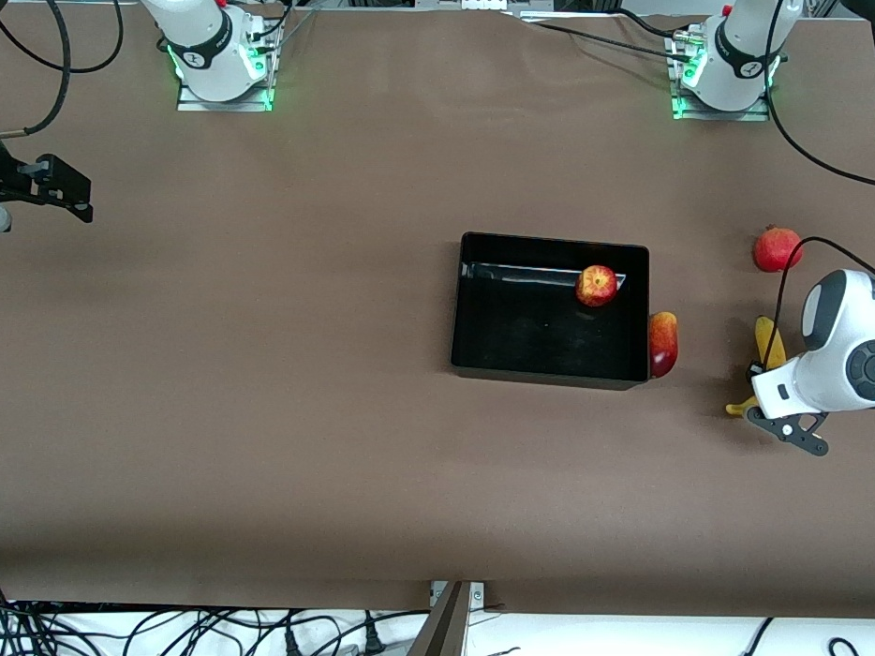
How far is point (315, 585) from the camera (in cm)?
96.8
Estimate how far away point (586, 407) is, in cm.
106.2
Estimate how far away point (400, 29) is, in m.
1.307
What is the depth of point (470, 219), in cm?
117.7
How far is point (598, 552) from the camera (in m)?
0.985
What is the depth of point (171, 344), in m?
1.098
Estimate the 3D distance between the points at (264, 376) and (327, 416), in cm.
13.6
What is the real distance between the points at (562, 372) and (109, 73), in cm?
113.1
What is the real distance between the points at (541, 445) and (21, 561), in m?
0.861
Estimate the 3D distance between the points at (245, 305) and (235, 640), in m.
0.555
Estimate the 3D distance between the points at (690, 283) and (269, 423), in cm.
79.7
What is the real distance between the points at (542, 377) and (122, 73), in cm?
108.2
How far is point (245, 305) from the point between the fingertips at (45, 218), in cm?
43.6
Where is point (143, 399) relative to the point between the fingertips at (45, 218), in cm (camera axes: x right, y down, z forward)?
-7.9, 25.6, 36.1
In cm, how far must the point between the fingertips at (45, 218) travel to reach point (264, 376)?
45.1
